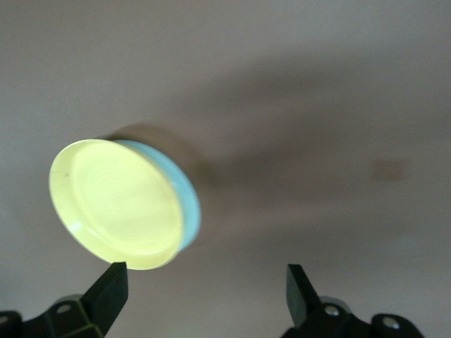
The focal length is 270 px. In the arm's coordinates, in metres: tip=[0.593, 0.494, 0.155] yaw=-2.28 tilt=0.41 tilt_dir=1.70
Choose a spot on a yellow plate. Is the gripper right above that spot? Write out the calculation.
Yellow plate: pixel (115, 201)
Going straight down, the gripper lands at: (255, 169)
Error right in the picture ~ -0.176 m
Error up in the picture ~ -0.056 m
Picture right, in the arm's axes = (cos(yaw), sin(yaw)) = (cos(-2.28), sin(-2.28)) = (-0.651, -0.759)
Picture up, in the arm's axes = (-sin(yaw), cos(yaw)) = (0.759, -0.651)
Move = error right * picture right + error up * picture up = -0.176 * (-0.651, -0.759) + (-0.056) * (0.759, -0.651) = (0.072, 0.170) m
New position = tip + move = (0.593, 0.494) + (0.072, 0.170) = (0.665, 0.664) m
Length of the move = sqrt(0.072**2 + 0.170**2) = 0.185 m
Lined up (within 0.02 m)? 0.185 >= 0.02, so no
